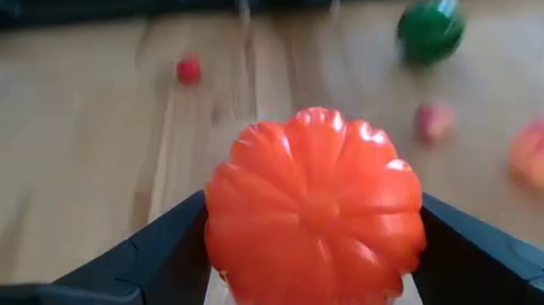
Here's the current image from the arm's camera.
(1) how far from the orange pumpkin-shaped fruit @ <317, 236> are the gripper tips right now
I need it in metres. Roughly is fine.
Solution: 0.03 m.
